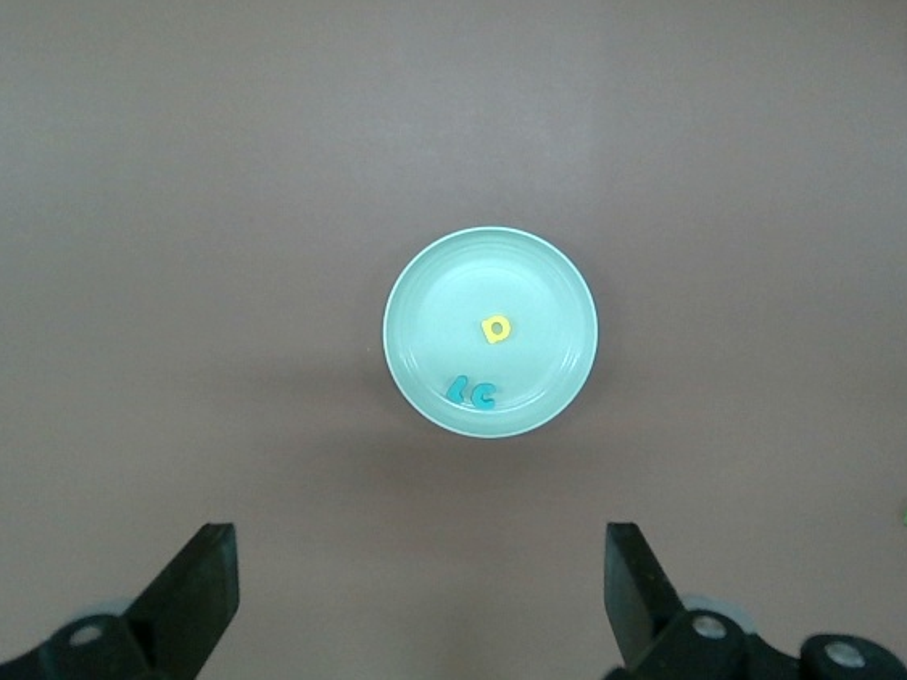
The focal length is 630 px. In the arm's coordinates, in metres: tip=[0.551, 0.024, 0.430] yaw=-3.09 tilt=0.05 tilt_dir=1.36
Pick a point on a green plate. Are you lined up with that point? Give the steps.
Green plate: at (484, 273)
Where the gripper would land: (458, 303)
Error right in the picture ≈ 0.026 m
Error up in the picture ≈ 0.029 m
Picture right, in the arm's axes = (cos(yaw), sin(yaw)) = (cos(-3.09), sin(-3.09)) = (-0.999, -0.052)
Picture up, in the arm's axes = (-sin(yaw), cos(yaw)) = (0.052, -0.999)
Move = error right * picture right + error up * picture up = 0.026 * (-0.999, -0.052) + 0.029 * (0.052, -0.999) = (-0.024, -0.030) m
Target = tip + move = (0.551, 0.024) + (-0.024, -0.030) = (0.527, -0.006) m
Length of the move = sqrt((-0.024)^2 + (-0.030)^2) = 0.038 m
Lined up (within 0.02 m)? 0.038 >= 0.02, so no
